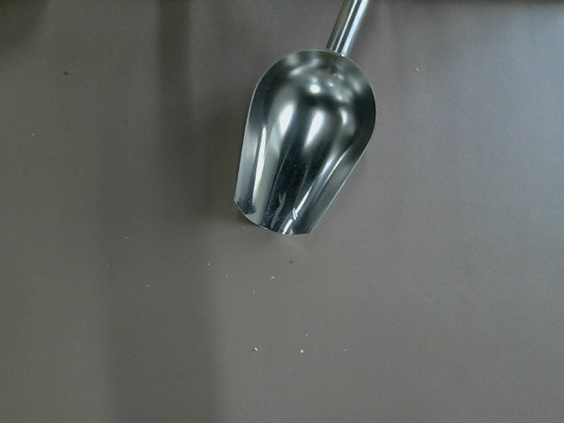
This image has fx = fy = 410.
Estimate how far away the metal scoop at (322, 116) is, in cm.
31.3
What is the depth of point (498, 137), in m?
0.357
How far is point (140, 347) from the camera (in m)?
0.345
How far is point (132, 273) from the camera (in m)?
0.344
